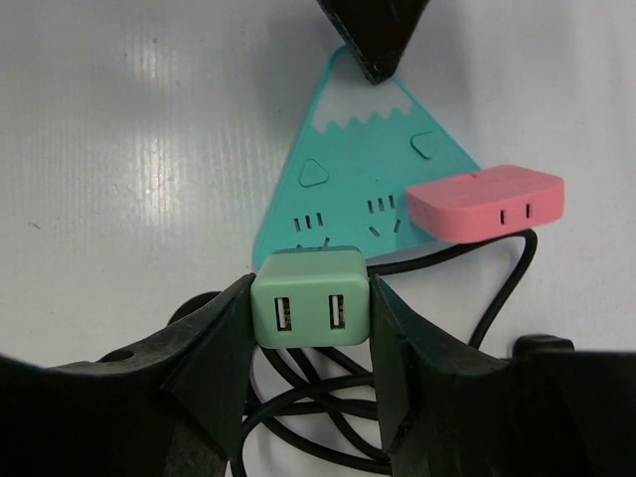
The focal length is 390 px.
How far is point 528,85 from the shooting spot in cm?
27.0

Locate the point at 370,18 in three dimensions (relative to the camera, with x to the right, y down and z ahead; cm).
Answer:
(2.0, -9.7, 17.2)

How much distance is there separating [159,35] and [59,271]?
0.520 feet

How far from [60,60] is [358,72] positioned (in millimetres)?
183

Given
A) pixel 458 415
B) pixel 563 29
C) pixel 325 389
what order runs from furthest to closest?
pixel 563 29
pixel 325 389
pixel 458 415

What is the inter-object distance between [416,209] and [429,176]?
0.095ft

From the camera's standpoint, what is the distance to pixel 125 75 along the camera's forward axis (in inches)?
9.48

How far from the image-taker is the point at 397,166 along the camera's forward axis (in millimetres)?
221

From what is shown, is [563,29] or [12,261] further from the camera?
[563,29]

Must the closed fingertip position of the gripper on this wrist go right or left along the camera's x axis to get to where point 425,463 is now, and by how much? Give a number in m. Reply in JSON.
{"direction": "right", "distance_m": 0.023}

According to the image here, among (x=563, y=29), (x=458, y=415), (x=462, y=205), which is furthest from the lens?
(x=563, y=29)

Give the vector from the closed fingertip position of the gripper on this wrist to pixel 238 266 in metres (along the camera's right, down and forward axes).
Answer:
(-0.049, 0.000, 0.093)

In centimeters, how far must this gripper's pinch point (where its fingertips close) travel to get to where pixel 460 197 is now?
9.0

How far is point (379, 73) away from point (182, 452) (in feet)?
0.615

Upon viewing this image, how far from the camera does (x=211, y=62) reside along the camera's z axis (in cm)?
24.7

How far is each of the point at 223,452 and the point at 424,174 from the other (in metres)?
0.175

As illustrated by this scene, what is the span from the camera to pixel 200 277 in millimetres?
240

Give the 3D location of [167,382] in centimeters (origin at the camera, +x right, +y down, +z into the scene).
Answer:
(-2.7, 2.5, 6.6)

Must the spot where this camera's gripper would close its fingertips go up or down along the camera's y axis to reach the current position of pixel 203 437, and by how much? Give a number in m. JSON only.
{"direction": "down", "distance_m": 0.025}

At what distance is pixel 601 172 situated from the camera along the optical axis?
0.274 meters

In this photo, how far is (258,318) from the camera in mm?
134

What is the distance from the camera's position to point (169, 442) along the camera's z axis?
6.8 cm

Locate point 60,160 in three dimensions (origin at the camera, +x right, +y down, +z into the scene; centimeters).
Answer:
(-16.1, -4.6, 23.4)

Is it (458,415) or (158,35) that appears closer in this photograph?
(458,415)

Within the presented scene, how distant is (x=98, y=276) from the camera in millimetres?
233

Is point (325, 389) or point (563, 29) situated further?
point (563, 29)

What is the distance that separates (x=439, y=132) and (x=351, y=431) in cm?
18.5
